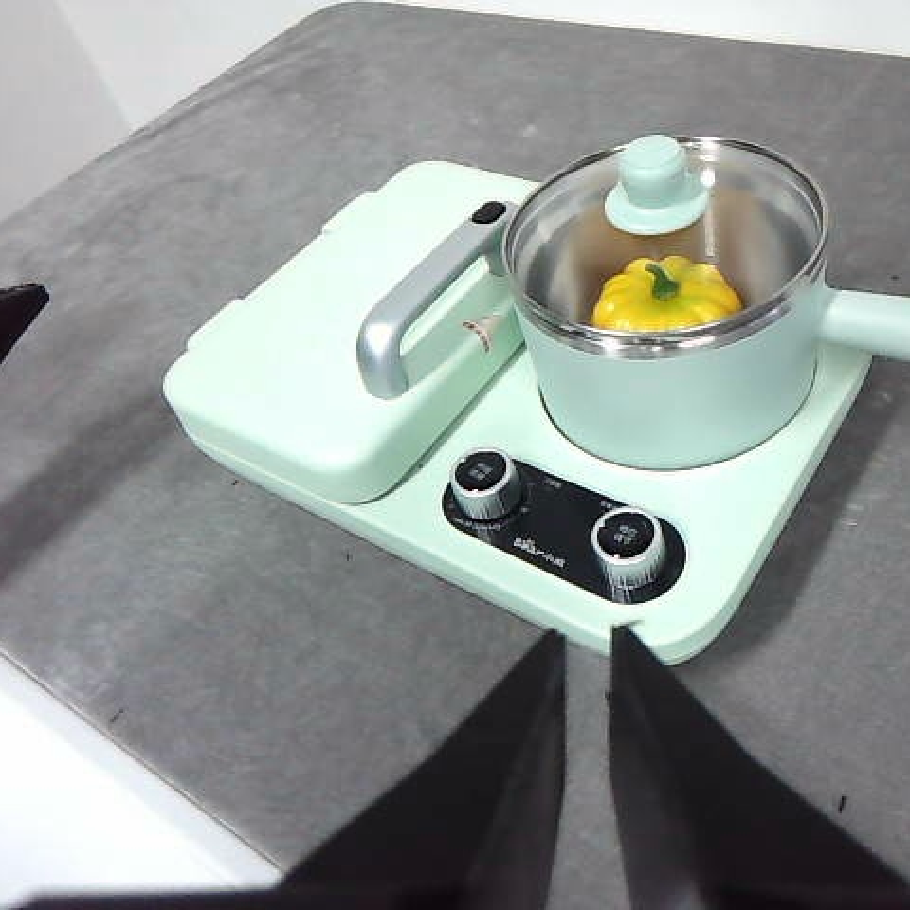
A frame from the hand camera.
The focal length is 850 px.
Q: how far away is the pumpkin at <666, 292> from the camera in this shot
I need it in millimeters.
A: 442 mm
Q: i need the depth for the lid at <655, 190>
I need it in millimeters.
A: 390 mm
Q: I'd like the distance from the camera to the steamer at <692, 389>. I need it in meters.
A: 0.392 m
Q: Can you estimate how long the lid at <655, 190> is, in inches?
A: 6.0 in
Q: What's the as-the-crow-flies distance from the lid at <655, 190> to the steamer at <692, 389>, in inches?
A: 3.6 in
